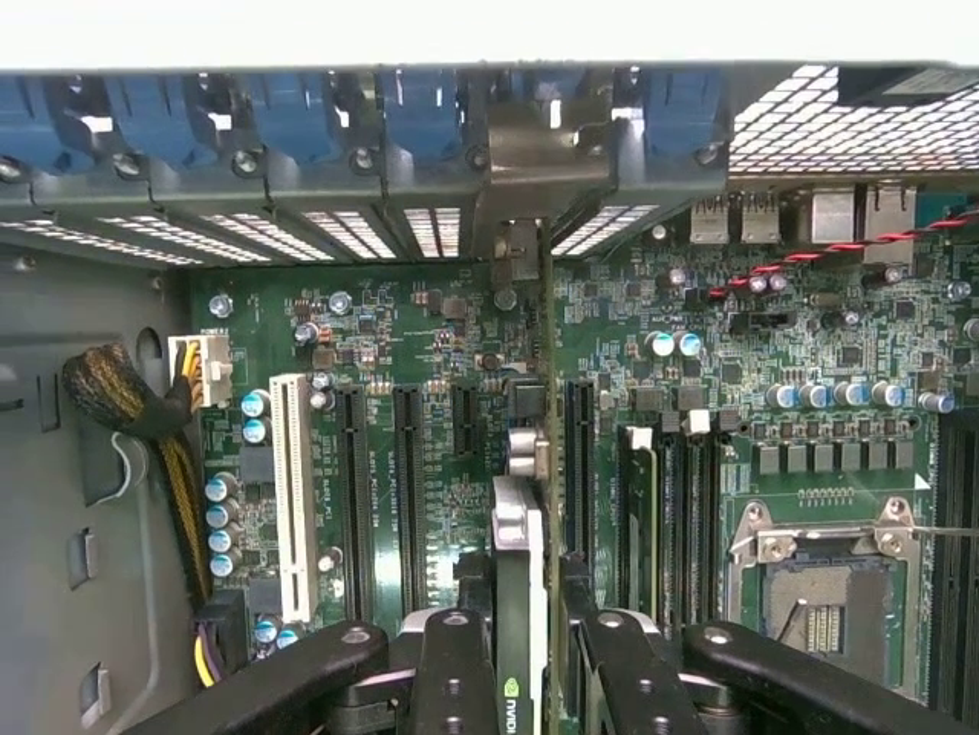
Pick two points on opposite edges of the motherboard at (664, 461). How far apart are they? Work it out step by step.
True size ≈ 27.5 cm
Edges: (204, 455), (938, 466)
Apparent size = √((938 - 204)² + (466 - 455)²) = 734 px
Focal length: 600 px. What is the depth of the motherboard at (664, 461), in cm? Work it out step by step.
Depth = focal length × true size / apparent size = 600 × 27.5 / 734 = 22.5 cm
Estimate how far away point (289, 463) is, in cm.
20.6
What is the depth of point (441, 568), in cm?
22.1
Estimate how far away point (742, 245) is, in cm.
21.7
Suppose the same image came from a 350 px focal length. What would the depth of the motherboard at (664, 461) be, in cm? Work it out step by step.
Depth = focal length × true size / apparent size = 350 × 27.5 / 734 = 13.1 cm
